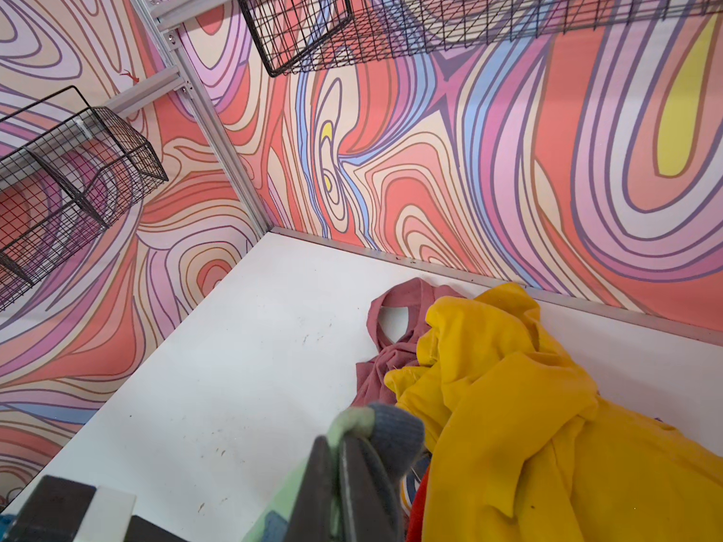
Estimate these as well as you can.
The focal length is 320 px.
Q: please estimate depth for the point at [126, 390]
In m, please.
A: 0.582
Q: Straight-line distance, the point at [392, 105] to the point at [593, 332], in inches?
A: 15.8
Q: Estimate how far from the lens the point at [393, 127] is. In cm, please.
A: 49.3
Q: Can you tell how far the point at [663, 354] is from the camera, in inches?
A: 16.5
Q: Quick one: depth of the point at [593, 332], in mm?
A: 457
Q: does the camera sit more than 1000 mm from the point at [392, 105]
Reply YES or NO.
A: NO
